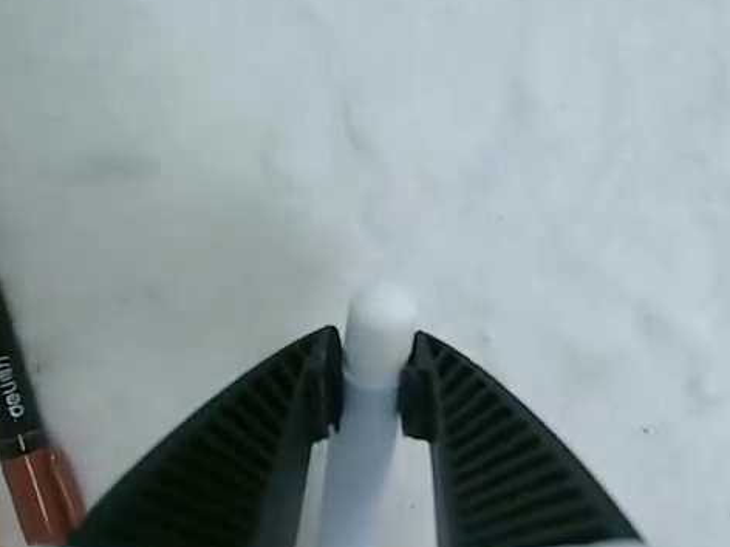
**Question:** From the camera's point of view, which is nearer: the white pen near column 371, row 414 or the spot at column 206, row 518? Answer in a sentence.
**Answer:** Measured from the camera, the closer of the white pen near column 371, row 414 and the spot at column 206, row 518 is the spot at column 206, row 518.

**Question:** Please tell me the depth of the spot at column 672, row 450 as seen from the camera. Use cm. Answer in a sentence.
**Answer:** The distance between the lens and the spot at column 672, row 450 is 17.4 centimetres.

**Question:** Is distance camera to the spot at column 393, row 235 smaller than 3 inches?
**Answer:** no

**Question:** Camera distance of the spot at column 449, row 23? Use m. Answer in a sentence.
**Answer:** The spot at column 449, row 23 appears at a camera distance of 0.160 metres.

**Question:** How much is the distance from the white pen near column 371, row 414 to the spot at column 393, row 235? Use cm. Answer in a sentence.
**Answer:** distance from the white pen near column 371, row 414 to the spot at column 393, row 235 is roughly 5.2 centimetres

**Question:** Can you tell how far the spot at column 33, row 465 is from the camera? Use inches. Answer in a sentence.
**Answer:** Measured from the camera, the spot at column 33, row 465 is 7.4 inches away.

